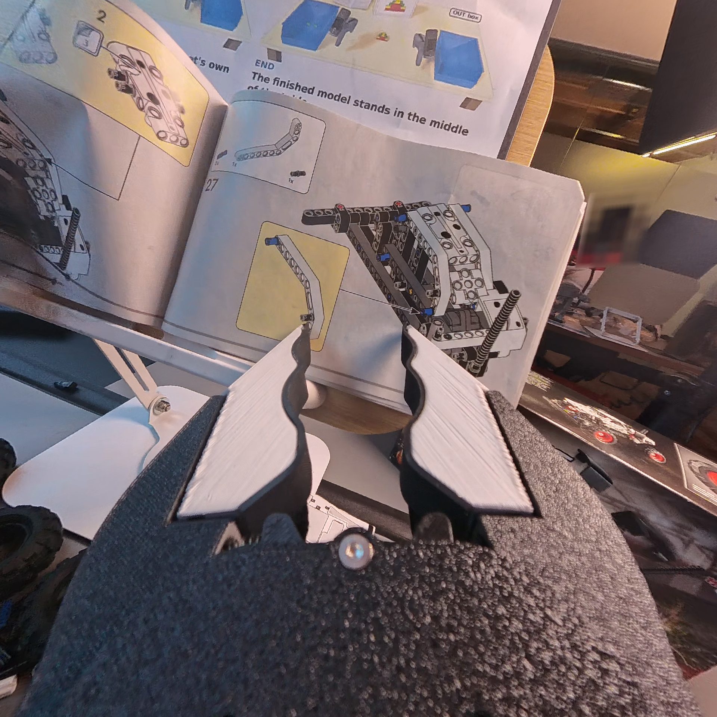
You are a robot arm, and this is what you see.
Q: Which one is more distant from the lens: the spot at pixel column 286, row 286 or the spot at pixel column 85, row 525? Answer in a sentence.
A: The spot at pixel column 85, row 525 is more distant.
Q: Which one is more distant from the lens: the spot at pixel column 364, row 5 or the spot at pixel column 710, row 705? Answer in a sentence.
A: The spot at pixel column 710, row 705 is more distant.
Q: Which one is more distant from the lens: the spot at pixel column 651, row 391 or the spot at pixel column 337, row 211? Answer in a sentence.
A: The spot at pixel column 651, row 391 is more distant.
